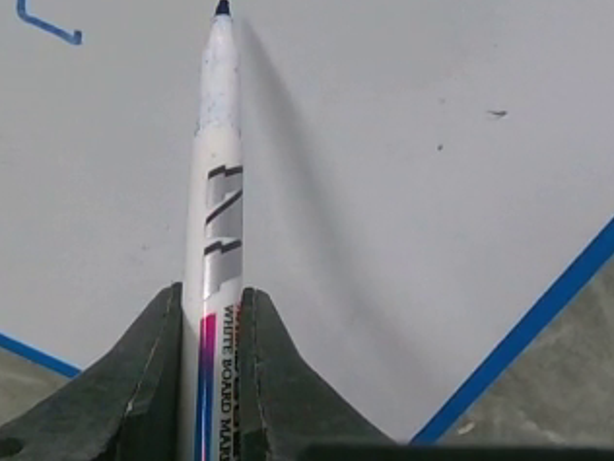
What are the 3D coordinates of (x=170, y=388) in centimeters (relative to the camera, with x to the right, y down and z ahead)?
(-2.0, 2.3, 10.9)

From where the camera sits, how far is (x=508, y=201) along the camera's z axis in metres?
0.202

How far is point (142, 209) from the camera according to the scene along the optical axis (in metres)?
0.215

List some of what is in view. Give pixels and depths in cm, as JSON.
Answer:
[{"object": "marker", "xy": [218, 216], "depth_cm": 13.0}]

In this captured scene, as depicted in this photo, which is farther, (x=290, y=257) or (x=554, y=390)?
(x=554, y=390)

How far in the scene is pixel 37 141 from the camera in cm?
20.5

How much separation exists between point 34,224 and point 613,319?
29.9 centimetres

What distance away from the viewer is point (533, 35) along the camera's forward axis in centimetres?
17.5

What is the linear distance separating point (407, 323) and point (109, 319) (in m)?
0.093

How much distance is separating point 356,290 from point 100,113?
0.088 m

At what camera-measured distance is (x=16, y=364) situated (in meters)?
0.357

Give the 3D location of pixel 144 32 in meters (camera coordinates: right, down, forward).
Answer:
(-0.040, -0.048, 0.183)

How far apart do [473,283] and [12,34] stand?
0.140 metres

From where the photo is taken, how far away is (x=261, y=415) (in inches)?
3.45

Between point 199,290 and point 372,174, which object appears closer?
point 199,290

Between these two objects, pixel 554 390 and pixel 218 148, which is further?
pixel 554 390

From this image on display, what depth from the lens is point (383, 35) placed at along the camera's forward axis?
17.8 centimetres

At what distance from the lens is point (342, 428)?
84 mm
